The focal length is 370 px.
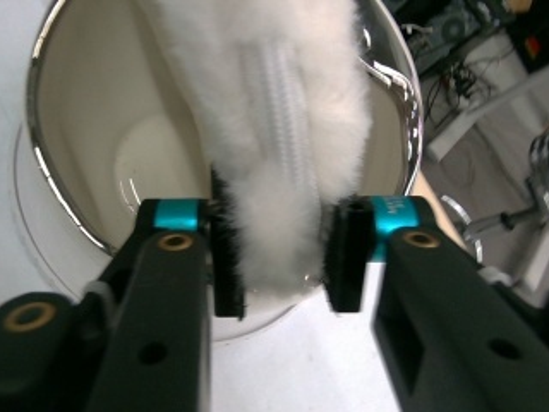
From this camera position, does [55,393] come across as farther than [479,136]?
No

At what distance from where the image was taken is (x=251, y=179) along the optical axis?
0.097m

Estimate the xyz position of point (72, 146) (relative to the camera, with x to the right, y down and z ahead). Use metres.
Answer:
(-0.077, -0.023, 0.136)

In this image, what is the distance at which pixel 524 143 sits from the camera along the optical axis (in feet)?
6.007

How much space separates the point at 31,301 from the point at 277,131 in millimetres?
65

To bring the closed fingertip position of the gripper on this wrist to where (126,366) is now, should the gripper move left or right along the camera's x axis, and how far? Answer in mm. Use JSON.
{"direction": "left", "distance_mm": 19}

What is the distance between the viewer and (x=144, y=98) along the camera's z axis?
170 millimetres

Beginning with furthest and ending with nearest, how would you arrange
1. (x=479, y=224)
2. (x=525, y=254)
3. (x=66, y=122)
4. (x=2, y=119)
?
(x=525, y=254), (x=479, y=224), (x=2, y=119), (x=66, y=122)

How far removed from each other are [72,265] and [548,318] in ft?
0.487

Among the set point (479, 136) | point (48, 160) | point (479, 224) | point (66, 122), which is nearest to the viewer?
point (48, 160)

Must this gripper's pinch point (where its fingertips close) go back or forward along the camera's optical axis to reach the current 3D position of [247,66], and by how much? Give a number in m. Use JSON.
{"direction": "back", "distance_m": 0.019}

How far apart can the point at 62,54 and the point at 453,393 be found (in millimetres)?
140

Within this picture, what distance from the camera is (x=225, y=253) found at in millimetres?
93

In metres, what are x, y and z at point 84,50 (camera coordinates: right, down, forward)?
(-0.070, -0.057, 0.132)

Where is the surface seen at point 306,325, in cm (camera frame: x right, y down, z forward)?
(1.7, 6.4, 20.2)

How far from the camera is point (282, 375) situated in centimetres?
18.6

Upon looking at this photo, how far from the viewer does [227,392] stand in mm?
170

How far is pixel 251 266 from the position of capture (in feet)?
0.314

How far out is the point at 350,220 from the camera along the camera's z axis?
0.091m

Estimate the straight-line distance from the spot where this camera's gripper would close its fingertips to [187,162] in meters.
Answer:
0.089

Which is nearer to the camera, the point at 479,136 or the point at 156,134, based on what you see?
the point at 156,134

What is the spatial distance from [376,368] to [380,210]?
6.19 inches

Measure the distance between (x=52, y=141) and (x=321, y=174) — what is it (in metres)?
0.083

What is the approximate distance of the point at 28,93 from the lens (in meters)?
0.103

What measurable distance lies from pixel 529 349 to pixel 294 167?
61 mm

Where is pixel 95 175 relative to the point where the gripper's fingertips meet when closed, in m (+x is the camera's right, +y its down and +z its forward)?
(-0.075, -0.019, 0.038)

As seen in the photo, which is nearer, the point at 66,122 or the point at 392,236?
the point at 392,236
